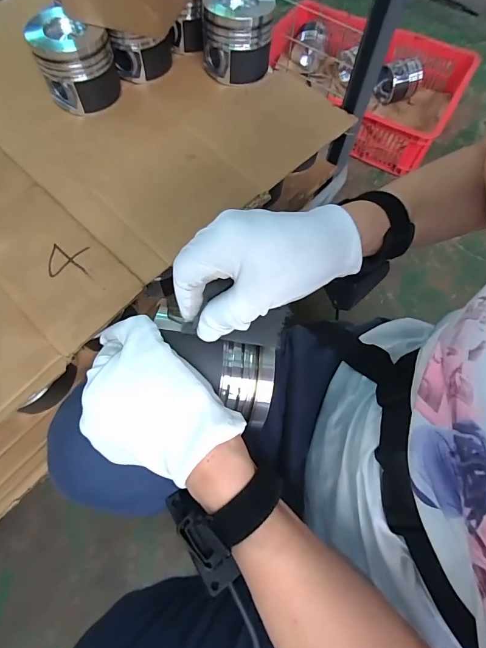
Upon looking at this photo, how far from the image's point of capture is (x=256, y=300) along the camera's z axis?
24.4cm

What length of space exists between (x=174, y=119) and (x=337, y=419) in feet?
1.609

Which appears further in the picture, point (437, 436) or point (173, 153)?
point (173, 153)

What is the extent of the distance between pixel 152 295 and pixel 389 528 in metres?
0.405

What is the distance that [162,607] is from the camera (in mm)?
325

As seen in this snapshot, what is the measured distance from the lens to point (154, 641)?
0.299 m

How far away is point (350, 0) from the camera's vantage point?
4.603ft

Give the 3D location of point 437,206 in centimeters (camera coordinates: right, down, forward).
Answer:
(16.7, -10.3, 30.6)

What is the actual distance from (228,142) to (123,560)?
766 millimetres

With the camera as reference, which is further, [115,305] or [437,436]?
[115,305]

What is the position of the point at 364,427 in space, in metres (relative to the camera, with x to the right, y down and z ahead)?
(0.102, 0.085, 0.309)

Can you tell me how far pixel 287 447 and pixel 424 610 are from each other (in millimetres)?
144

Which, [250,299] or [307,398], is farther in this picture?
[307,398]

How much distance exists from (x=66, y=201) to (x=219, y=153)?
0.761 feet

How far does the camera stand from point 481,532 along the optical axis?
7.26 inches

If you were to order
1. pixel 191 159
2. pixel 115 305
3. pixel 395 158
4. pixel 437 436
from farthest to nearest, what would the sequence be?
pixel 395 158 → pixel 191 159 → pixel 115 305 → pixel 437 436

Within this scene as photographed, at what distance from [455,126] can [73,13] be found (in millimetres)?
1126

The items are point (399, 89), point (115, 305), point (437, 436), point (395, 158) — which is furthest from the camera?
point (399, 89)

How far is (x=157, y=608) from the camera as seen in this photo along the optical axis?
32.6 cm

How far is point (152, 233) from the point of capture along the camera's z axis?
45.4cm

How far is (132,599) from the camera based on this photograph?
0.350 meters

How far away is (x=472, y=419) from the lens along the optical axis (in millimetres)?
201

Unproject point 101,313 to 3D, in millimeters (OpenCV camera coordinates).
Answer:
(-168, -14, 409)
